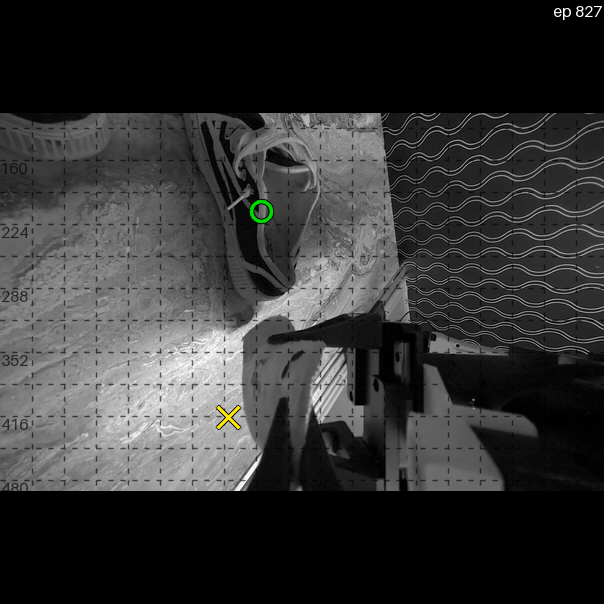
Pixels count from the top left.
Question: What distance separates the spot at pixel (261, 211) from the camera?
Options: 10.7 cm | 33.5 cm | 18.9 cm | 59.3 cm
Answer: 18.9 cm

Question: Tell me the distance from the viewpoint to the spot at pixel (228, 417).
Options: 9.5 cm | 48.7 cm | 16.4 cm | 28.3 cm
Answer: 28.3 cm

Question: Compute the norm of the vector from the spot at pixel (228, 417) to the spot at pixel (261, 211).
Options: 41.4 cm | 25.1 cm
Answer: 25.1 cm

